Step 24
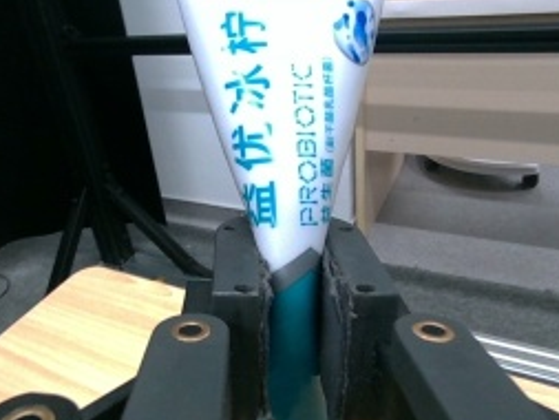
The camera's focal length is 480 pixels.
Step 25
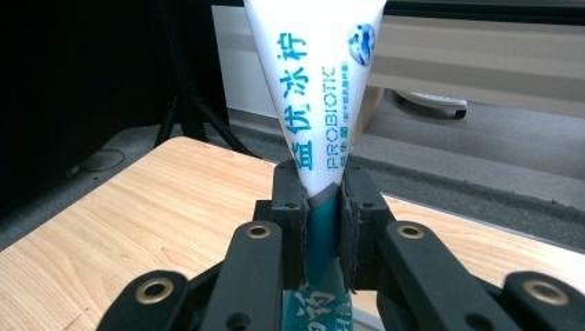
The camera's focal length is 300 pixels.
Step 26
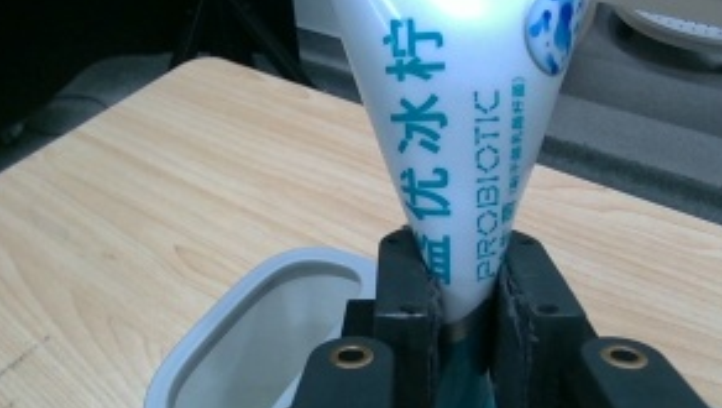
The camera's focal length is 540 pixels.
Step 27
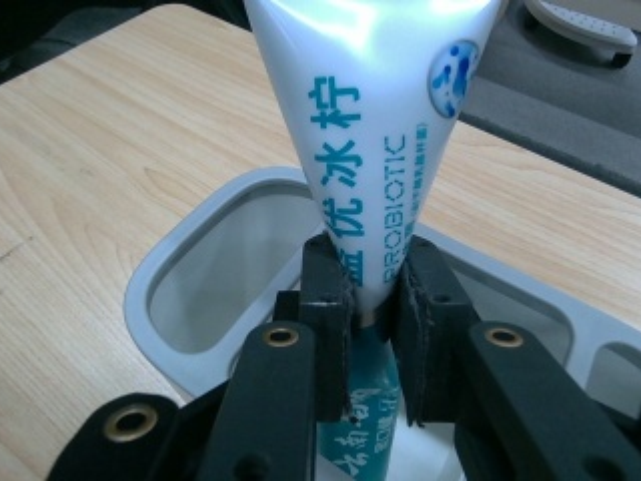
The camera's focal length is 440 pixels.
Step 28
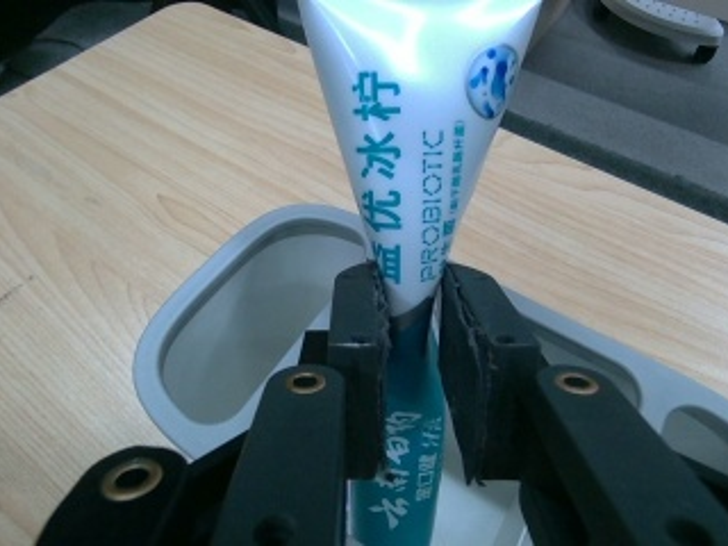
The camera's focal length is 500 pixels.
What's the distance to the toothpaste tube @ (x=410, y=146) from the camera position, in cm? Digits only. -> 8
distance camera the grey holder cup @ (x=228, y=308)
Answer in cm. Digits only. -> 15
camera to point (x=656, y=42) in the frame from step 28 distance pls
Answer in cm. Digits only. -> 148
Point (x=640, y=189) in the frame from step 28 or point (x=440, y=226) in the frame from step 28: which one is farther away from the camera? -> point (x=640, y=189) in the frame from step 28
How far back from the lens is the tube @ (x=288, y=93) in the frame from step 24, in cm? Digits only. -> 8
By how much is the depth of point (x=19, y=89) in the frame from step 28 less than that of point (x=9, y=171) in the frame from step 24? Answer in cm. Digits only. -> 110
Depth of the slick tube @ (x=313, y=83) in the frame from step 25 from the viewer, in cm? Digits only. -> 8
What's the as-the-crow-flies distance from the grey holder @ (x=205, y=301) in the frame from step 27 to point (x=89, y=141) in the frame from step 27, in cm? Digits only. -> 22
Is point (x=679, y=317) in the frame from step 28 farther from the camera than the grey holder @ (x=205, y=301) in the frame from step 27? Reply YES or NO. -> YES
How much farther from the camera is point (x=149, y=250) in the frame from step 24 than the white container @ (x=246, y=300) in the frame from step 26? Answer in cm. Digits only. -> 152
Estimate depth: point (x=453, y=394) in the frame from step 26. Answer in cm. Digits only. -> 9
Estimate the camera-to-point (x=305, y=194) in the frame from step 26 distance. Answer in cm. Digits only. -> 36
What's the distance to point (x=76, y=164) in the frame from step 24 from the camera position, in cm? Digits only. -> 134
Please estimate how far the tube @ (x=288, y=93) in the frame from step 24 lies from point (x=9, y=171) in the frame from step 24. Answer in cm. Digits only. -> 161
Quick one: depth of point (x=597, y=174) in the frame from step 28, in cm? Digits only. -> 32
